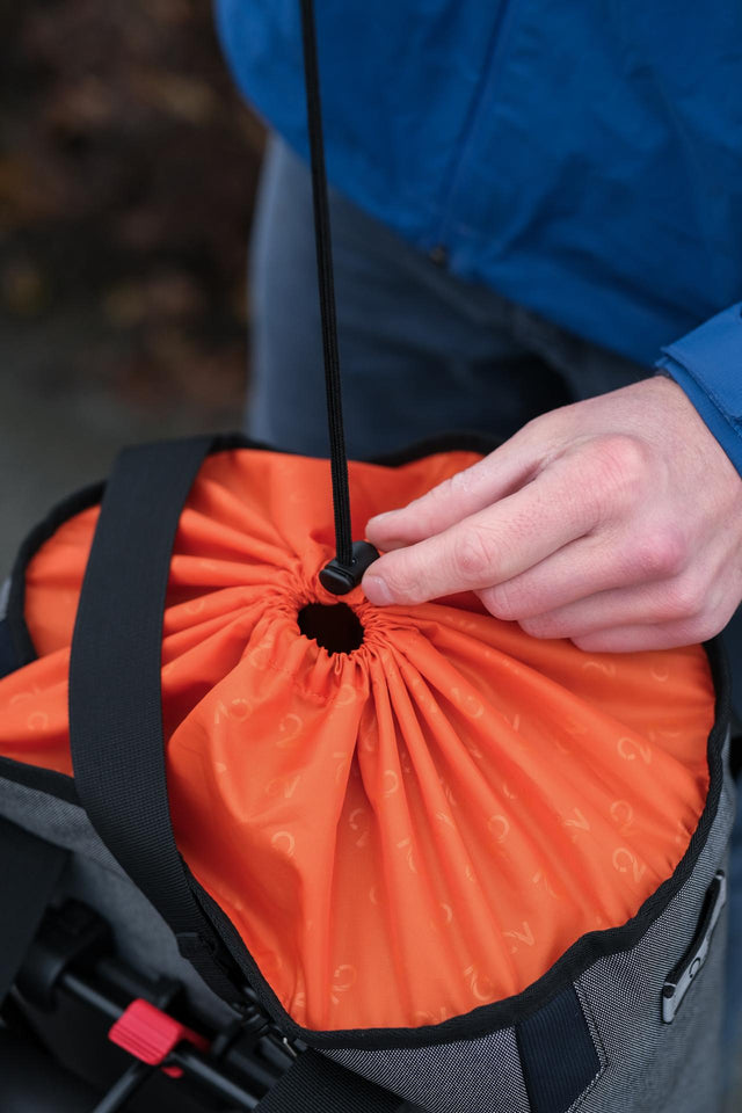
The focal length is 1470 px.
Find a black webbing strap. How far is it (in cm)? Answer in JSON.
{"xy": [135, 683], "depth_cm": 53.0}
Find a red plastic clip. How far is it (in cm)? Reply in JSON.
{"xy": [152, 1034], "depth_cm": 53.9}
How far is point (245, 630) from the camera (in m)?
0.55
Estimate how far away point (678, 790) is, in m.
0.54
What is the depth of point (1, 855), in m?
0.56
